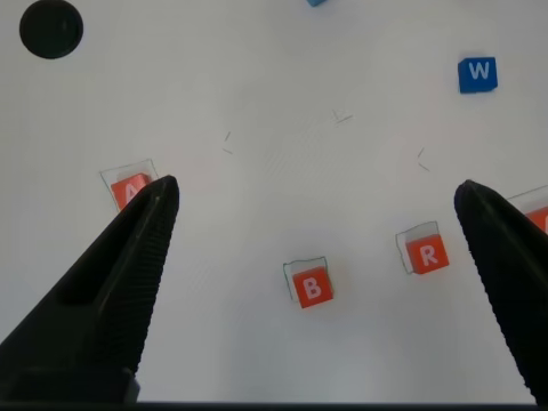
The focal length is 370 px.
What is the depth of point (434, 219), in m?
0.35
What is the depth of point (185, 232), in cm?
33.9
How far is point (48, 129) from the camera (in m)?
0.34
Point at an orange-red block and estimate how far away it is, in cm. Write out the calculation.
Pixel: (126, 188)
Endpoints: (115, 198), (141, 173)
Span in the image = sqrt((141 - 115)**2 + (198 - 173)**2) = 36 px
Actual span ~ 3.1 cm
Distance = focal length * actual span / span in the image = 370 * 3.1 / 36 = 31.9 cm
